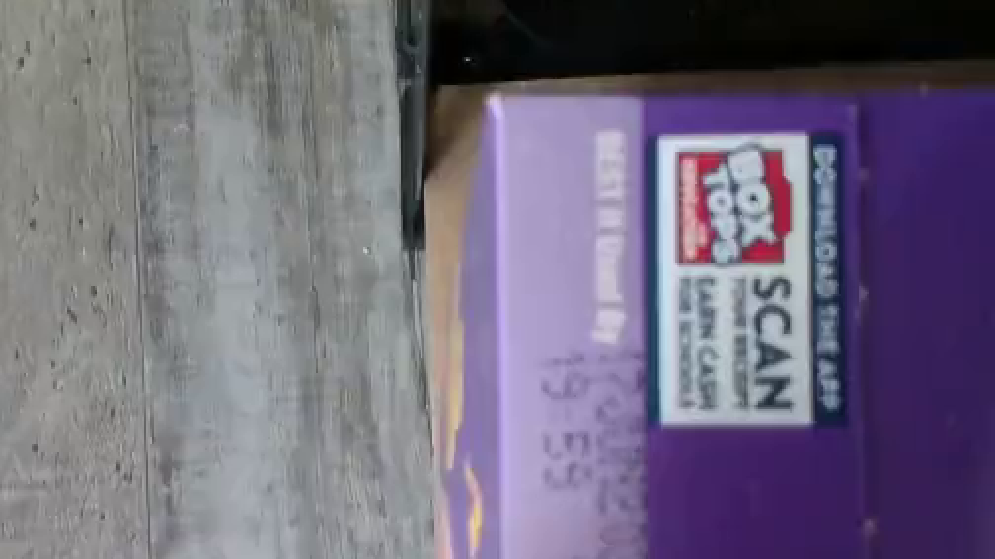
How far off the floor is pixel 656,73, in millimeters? 113 millimetres
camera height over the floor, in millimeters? 378 millimetres
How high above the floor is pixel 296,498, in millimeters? 0 millimetres
